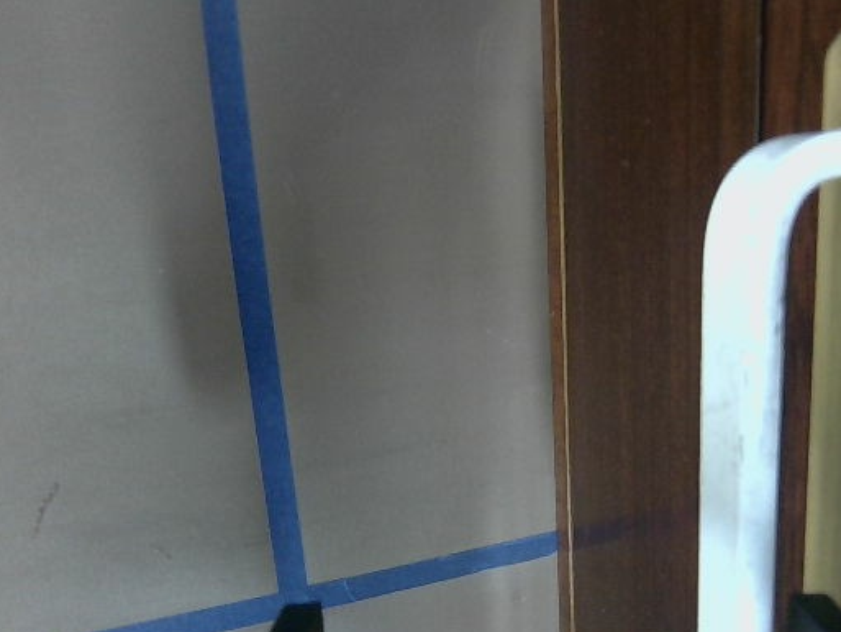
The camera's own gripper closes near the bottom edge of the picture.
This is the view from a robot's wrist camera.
To line the gripper up with the white bar handle at pixel column 769, row 183, it should move 3.2 cm to the right and 8.7 cm up.
The white bar handle at pixel column 769, row 183 sits 12.1 cm from the camera.
